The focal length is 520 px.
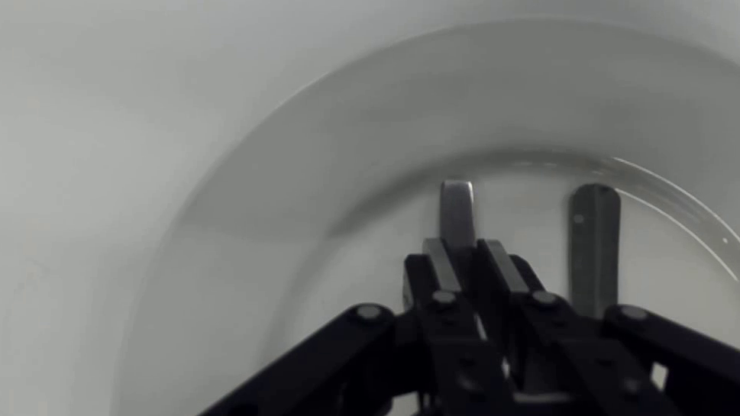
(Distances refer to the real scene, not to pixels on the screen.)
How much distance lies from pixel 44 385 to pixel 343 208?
0.402 feet

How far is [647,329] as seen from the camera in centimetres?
11.5

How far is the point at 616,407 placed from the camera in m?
0.081

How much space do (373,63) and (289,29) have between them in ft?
0.156

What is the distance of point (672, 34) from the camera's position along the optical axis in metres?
0.193

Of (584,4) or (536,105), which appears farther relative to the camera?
(584,4)

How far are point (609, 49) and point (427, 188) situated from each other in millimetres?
72

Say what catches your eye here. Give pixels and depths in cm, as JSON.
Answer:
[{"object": "dark handle", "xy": [594, 251], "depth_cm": 17.2}, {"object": "knife handle", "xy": [457, 211], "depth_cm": 17.2}]

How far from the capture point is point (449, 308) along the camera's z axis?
117 mm

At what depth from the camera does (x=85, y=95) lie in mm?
191

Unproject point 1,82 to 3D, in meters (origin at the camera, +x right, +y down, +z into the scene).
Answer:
(-0.136, -0.047, 0.191)

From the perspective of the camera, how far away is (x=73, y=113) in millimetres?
190

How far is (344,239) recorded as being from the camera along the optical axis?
0.173 meters

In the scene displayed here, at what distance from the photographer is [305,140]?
0.537 feet

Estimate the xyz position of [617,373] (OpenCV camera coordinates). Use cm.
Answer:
(4.2, 2.8, 9.0)

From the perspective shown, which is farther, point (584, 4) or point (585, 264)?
point (584, 4)

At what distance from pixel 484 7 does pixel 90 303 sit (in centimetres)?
17.8

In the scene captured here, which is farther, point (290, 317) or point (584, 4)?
point (584, 4)
